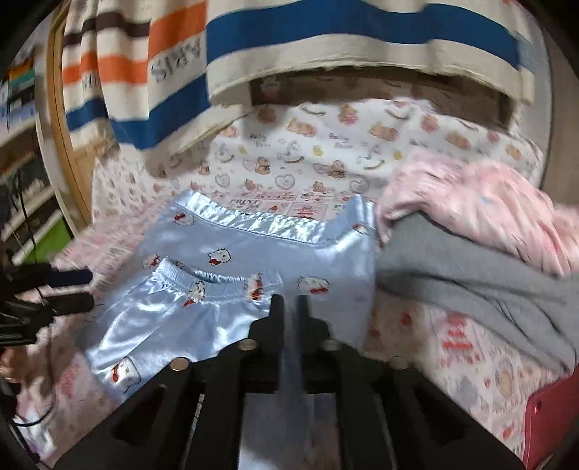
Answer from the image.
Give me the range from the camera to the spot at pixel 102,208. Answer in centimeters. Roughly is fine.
about 52 centimeters
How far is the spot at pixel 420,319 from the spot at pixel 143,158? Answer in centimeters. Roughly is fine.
about 48 centimeters
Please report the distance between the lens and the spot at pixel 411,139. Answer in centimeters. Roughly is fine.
about 28 centimeters
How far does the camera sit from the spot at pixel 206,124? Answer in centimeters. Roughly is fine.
about 33 centimeters
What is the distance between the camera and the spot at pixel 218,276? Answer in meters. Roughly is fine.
about 0.22 meters
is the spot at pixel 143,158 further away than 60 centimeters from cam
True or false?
false
